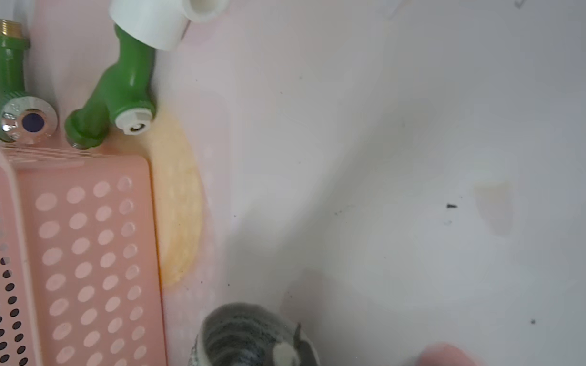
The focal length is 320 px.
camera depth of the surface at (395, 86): 13.9 cm
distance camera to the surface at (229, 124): 18.8 cm
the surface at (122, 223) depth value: 21.4 cm
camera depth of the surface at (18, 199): 15.9 cm
